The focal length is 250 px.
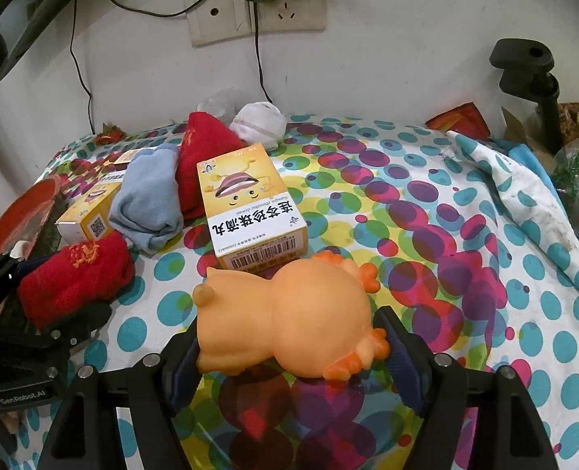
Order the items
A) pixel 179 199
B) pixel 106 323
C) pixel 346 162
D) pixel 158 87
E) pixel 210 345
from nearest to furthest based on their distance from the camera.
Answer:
pixel 210 345 → pixel 106 323 → pixel 179 199 → pixel 346 162 → pixel 158 87

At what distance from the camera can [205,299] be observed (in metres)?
0.084

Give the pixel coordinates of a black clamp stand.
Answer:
(537,86)

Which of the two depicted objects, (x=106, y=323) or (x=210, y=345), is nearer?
(x=210, y=345)

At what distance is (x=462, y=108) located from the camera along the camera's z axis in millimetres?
218

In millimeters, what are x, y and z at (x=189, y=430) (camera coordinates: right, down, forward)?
(-50, 94, 87)

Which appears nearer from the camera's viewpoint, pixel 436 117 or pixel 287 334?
pixel 287 334

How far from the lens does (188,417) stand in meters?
0.092

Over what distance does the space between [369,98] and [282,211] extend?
8.74 inches

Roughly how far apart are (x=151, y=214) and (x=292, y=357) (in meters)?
0.125

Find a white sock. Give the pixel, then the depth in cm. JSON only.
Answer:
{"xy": [259, 125], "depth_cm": 21.4}

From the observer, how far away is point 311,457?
77 mm

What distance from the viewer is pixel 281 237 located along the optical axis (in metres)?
0.128

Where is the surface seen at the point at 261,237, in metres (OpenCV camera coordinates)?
(-0.014, 0.001, 0.125)

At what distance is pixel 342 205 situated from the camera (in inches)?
7.02

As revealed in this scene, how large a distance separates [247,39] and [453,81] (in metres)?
0.249

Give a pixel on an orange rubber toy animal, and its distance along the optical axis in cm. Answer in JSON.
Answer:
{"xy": [286, 318], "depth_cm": 8.4}

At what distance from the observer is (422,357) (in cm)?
6.9

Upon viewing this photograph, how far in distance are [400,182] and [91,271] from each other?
0.238 meters

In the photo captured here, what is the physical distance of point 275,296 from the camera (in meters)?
0.090
